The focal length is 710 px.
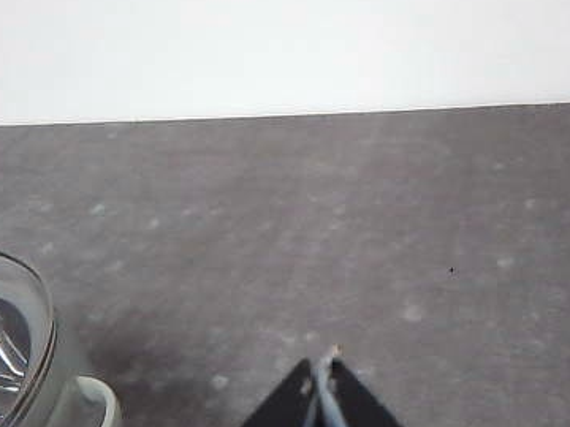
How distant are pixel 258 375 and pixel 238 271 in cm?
12.6

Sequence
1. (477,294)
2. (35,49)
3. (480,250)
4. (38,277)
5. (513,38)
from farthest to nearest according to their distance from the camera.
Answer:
(35,49) → (513,38) → (480,250) → (477,294) → (38,277)

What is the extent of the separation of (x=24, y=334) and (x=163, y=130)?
20.19 inches

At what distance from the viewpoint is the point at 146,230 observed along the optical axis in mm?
682

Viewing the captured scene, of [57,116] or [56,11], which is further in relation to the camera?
[57,116]

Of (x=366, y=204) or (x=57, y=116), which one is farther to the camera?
(x=57, y=116)

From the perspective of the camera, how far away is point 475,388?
441 millimetres

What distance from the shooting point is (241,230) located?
65.0 cm

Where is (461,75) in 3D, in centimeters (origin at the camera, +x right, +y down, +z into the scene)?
(19.1, -15.0, 76.9)

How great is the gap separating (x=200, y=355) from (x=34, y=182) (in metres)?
0.396

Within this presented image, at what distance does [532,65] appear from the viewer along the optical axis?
29.20 inches

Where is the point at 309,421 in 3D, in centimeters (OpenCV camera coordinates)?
(0.4, 3.1, 10.5)

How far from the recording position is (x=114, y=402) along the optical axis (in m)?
0.320

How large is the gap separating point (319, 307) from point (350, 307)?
0.97 inches

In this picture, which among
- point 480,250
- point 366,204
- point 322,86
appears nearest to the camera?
point 480,250

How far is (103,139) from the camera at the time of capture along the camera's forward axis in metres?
0.884

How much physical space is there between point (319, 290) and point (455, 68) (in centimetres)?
34.2

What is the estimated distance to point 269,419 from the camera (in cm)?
10.1

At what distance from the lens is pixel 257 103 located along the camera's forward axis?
861mm

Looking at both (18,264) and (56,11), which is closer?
(18,264)

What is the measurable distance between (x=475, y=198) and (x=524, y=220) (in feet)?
0.178

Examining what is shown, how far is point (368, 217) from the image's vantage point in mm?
629

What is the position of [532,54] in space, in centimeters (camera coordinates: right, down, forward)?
(25.6, -16.5, 73.5)
